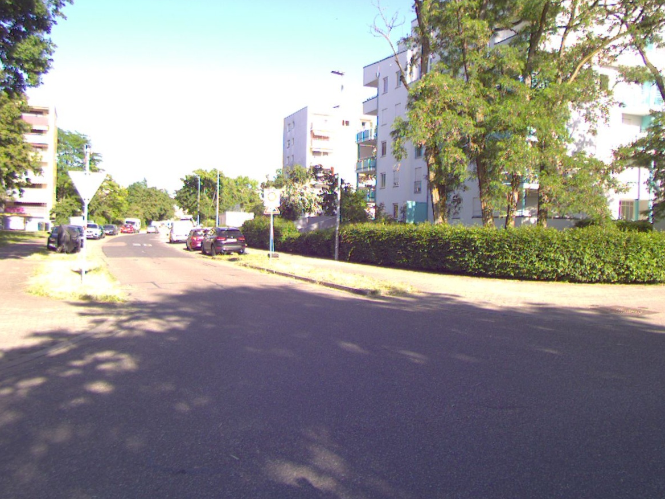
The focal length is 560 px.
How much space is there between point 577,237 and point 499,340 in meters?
10.0

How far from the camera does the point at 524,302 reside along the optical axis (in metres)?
12.9

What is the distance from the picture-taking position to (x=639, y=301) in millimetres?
13038

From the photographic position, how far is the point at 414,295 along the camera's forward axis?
45.5ft

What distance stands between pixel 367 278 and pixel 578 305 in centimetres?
581

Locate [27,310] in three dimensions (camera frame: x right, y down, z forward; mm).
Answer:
(-5341, 1029, 9555)

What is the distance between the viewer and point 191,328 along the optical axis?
27.8 ft

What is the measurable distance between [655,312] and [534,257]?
18.0ft

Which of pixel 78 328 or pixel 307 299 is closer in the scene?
pixel 78 328

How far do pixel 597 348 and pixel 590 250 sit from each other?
32.4 ft

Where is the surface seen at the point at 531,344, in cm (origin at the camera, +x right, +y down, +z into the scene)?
(272, 125, 790)

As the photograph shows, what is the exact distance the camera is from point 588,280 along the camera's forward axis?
1697cm

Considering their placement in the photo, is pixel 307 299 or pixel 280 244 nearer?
pixel 307 299

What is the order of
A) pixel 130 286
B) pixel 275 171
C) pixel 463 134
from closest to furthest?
pixel 130 286, pixel 463 134, pixel 275 171

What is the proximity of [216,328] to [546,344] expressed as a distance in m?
4.78

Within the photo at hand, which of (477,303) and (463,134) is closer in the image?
(477,303)

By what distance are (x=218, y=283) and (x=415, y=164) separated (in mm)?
34212

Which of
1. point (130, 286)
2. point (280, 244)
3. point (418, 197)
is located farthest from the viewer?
point (418, 197)

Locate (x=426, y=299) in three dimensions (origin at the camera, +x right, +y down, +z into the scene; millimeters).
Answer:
(2173, 1114, 13253)

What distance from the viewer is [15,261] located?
1859cm

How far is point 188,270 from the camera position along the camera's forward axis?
730 inches

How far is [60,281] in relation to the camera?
1298 cm

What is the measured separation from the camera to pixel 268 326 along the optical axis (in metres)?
8.74
